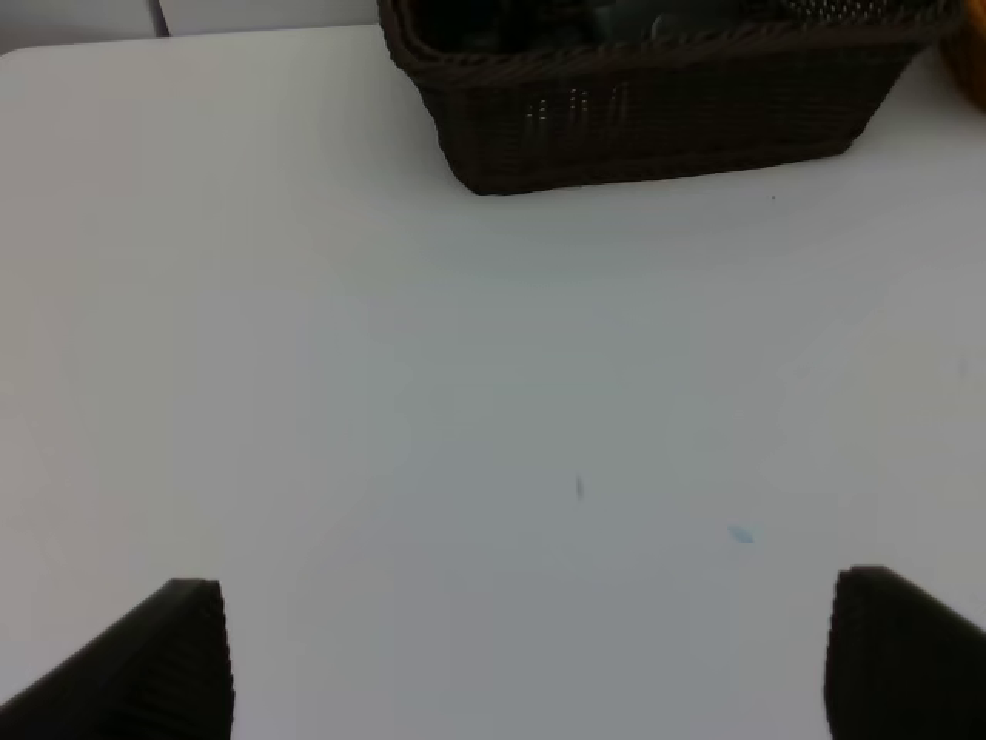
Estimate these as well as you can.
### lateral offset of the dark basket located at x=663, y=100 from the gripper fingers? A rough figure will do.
Right by 8 centimeters.

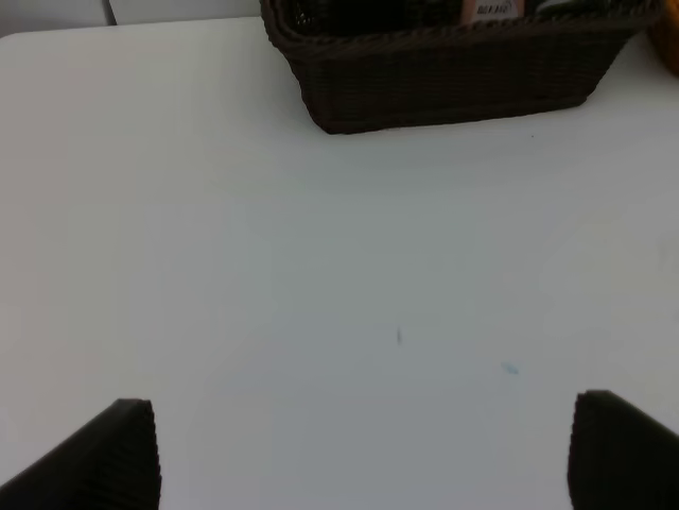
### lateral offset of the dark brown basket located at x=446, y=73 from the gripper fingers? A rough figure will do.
Right by 8 centimeters.

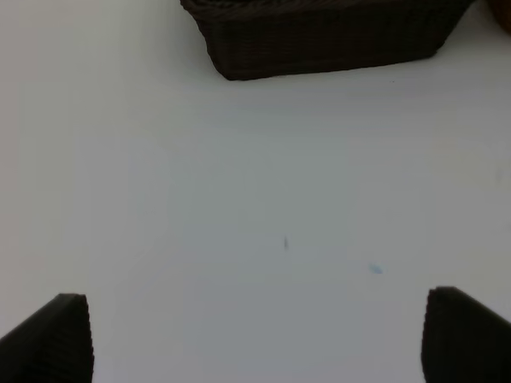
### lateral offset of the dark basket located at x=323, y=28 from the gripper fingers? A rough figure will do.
Right by 7 centimeters.

